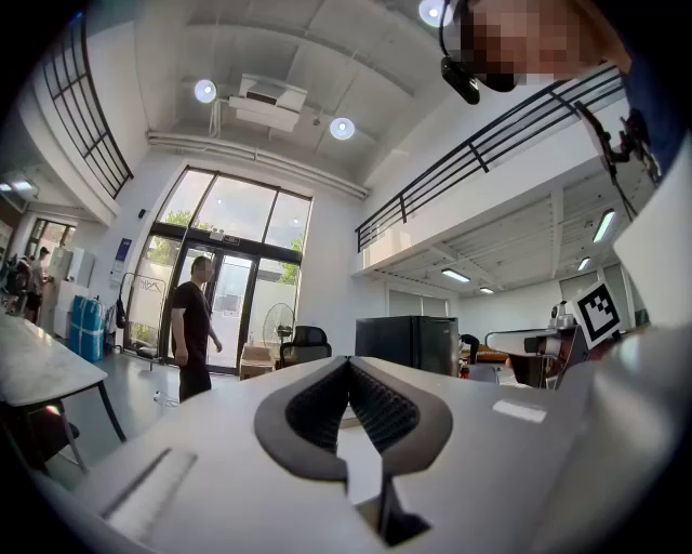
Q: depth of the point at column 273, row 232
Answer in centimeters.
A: approximately 348.3 centimeters
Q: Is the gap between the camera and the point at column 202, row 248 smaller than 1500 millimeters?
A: nope
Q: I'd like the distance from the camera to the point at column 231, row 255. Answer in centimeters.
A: approximately 296.3 centimeters
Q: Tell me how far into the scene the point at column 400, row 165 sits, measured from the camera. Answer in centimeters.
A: approximately 310.5 centimeters
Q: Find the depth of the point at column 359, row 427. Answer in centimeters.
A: approximately 52.8 centimeters
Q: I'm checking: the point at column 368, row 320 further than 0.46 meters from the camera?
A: yep
